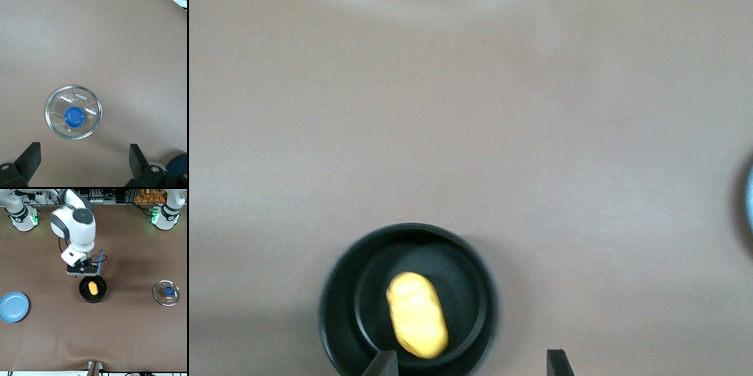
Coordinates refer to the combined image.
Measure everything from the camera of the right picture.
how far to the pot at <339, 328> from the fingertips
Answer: It measures 26.2 cm.
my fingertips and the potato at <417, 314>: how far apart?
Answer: About 22.0 cm.
